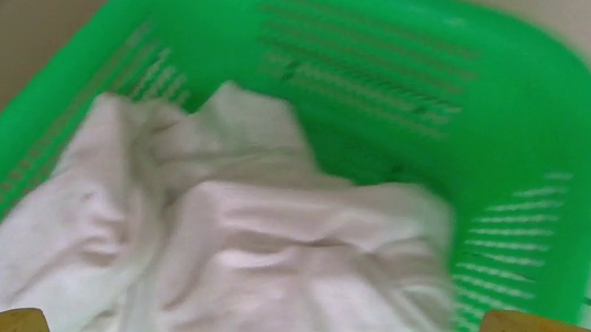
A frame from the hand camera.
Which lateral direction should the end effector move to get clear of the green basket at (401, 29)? Left
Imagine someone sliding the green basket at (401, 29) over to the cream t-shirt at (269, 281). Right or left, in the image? Left
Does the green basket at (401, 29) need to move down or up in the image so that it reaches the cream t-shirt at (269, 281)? Down
